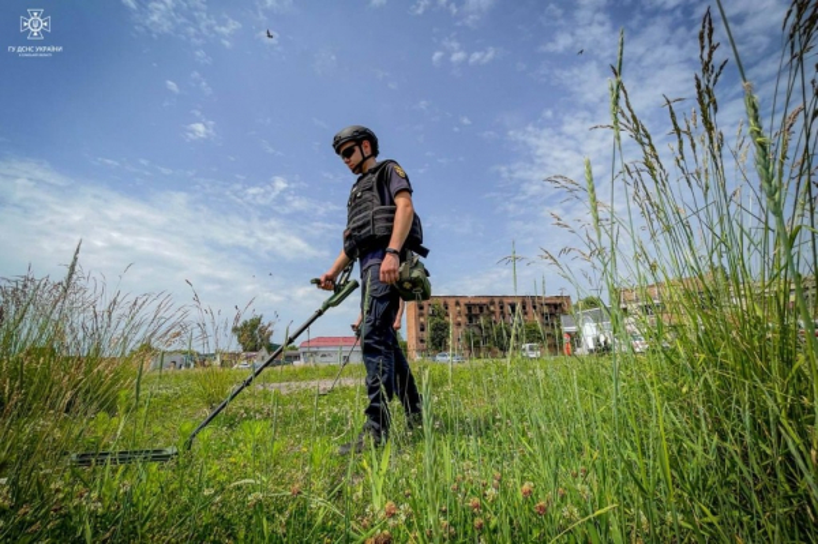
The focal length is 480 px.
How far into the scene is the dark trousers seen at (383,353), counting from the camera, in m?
2.666 m

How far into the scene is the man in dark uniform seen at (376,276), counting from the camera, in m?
2.736 m

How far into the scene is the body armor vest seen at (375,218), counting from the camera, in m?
2.862 m

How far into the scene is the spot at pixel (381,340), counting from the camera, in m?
2.660 m

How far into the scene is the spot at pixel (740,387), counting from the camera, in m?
1.276 m

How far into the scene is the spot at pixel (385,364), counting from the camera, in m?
2.650 m

